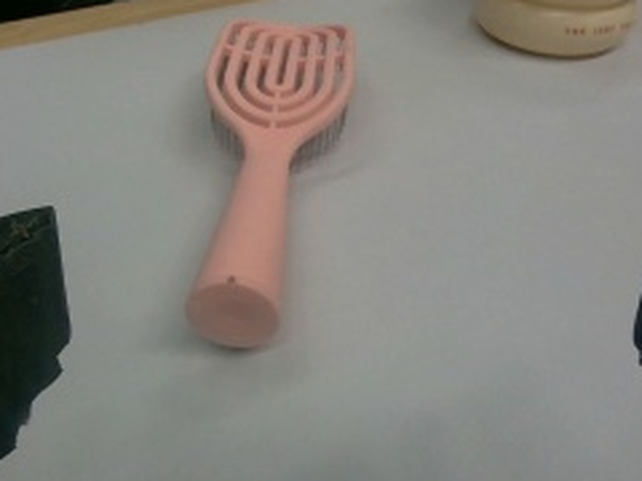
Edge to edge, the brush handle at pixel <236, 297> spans 2.4 cm.
